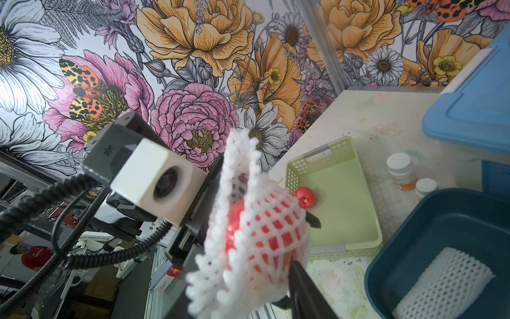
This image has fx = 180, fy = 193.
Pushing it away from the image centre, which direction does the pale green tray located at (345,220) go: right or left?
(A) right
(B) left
(A) right
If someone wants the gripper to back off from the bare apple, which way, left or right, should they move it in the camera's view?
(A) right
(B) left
(B) left
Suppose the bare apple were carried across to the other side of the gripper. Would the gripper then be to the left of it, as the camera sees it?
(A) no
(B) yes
(A) no
